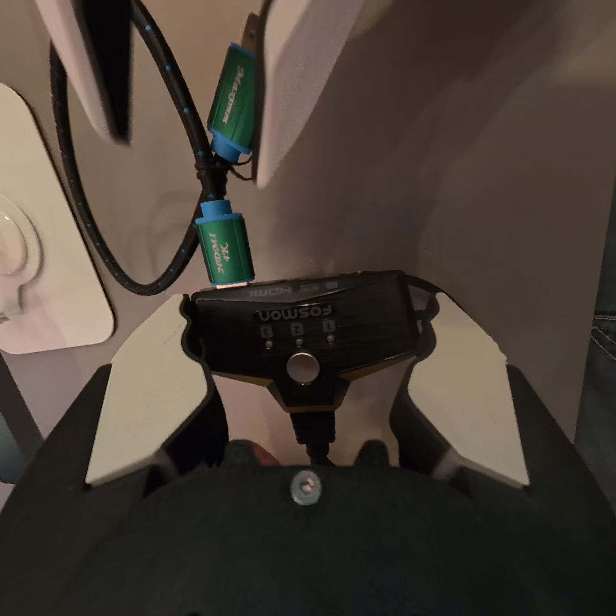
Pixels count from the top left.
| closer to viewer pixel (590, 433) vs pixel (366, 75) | pixel (366, 75) |
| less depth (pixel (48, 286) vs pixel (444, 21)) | pixel (444, 21) |
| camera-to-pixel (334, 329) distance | 109 mm |
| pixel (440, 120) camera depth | 172 mm |
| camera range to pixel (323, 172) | 192 mm |
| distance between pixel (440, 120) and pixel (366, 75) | 58 mm |
